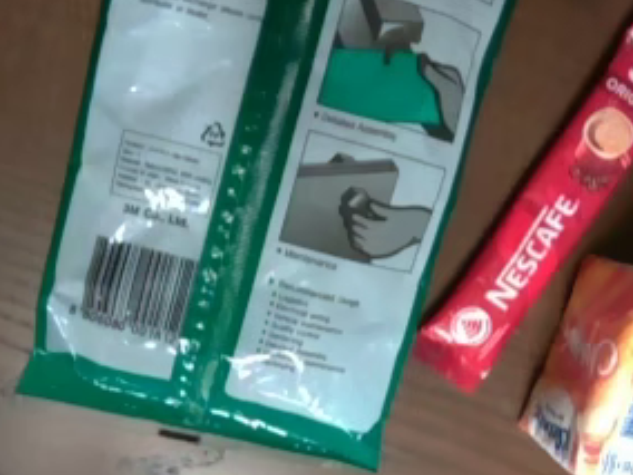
Which way would you flick the barcode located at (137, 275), right or left from the camera's view, to widen its gap to the green packet located at (302, 36)?
Left.
Would pushing the green packet located at (302, 36) toward the barcode send it rightward in this image?
No.
